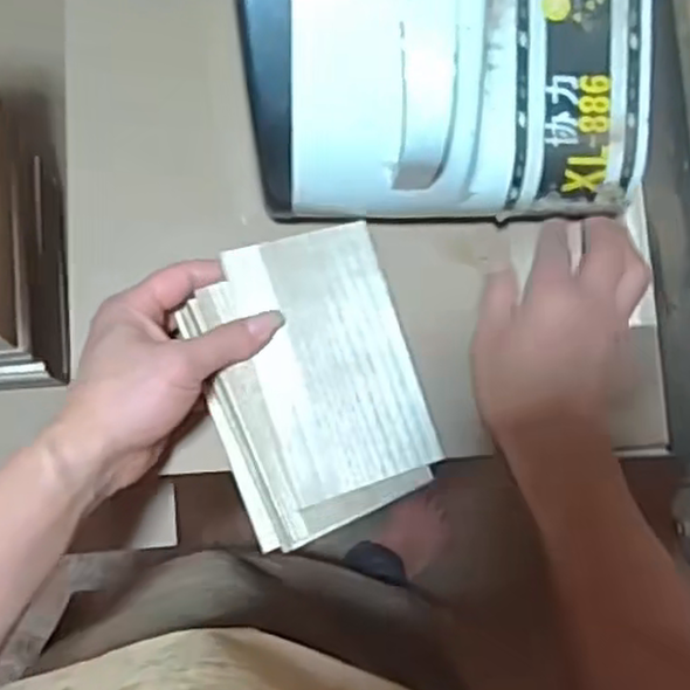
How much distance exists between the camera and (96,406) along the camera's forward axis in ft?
1.416

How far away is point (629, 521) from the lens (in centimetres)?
46.7

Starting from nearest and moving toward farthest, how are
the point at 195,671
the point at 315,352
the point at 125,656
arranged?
the point at 195,671, the point at 125,656, the point at 315,352

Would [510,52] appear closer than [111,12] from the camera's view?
Yes

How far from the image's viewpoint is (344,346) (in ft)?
1.712

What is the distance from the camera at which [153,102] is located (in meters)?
0.587

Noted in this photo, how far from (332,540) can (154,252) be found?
0.852 m

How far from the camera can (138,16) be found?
0.593 m

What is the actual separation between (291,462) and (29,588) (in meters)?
0.157

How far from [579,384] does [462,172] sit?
0.139 metres

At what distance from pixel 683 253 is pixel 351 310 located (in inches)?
8.33

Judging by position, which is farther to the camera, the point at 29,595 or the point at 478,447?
the point at 478,447

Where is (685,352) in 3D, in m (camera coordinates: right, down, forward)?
(0.215, 0.005, 0.540)

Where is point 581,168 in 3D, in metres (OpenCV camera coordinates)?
(0.142, -0.105, 0.512)

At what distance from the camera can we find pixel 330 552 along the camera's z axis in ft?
4.346

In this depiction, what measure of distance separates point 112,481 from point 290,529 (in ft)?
0.346

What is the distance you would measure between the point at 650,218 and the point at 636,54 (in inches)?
4.68

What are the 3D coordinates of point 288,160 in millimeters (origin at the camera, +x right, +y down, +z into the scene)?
(-32, -105, 483)

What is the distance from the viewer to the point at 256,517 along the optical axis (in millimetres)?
514

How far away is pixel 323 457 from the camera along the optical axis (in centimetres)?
50.1

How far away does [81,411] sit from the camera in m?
0.432

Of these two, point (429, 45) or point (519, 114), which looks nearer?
point (429, 45)

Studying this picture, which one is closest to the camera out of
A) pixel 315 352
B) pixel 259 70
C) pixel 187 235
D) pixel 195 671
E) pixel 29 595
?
pixel 195 671
